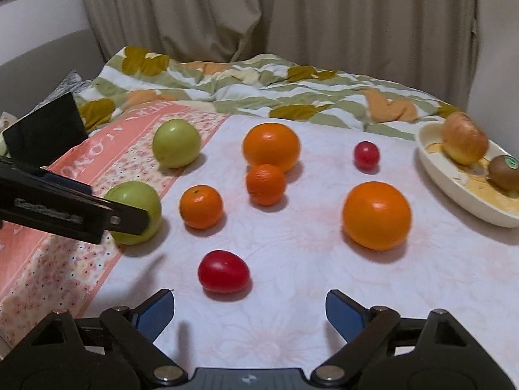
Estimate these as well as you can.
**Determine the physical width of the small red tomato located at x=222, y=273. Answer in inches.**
The span of the small red tomato located at x=222, y=273 from edge to edge is 1.3 in.

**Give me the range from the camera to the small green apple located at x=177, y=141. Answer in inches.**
The z-distance from the camera to the small green apple located at x=177, y=141 is 10.7 in.

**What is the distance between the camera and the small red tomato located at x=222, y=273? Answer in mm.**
In this image, the depth of the small red tomato located at x=222, y=273 is roughly 177 mm.

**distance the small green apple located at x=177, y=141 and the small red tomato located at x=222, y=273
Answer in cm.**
The distance separating the small green apple located at x=177, y=141 and the small red tomato located at x=222, y=273 is roughly 16.2 cm.

